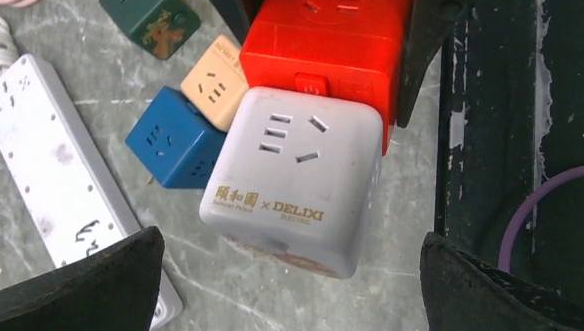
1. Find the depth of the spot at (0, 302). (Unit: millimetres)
about 84 millimetres
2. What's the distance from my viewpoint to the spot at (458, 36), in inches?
about 13.8 inches
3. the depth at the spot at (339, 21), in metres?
about 0.165 metres
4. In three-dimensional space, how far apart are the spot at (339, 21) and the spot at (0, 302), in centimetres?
about 13.6 centimetres
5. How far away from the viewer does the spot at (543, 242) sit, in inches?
about 11.9 inches
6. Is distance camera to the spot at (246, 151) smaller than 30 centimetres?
yes
